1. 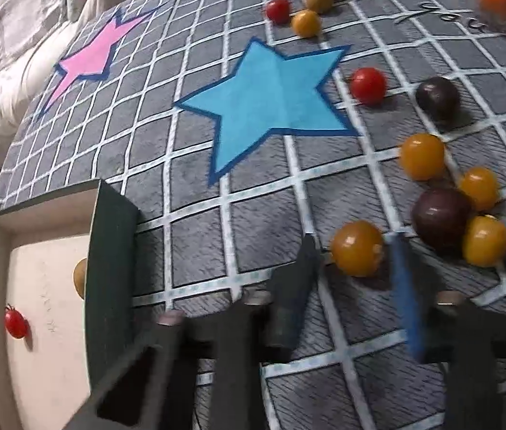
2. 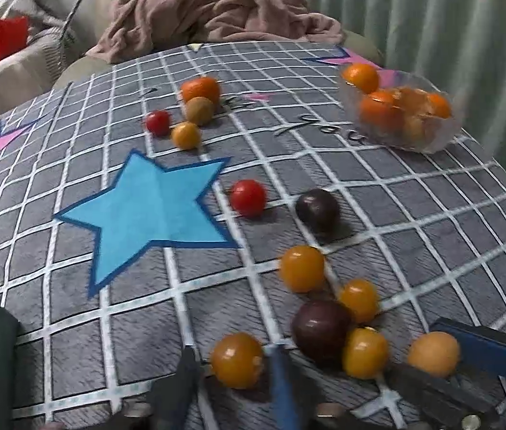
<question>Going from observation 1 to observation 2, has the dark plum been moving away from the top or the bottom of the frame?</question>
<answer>the top</answer>
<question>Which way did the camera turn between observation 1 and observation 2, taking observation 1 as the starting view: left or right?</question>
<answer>right</answer>
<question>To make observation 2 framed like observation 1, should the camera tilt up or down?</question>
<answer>down</answer>
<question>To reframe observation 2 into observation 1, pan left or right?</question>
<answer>left</answer>
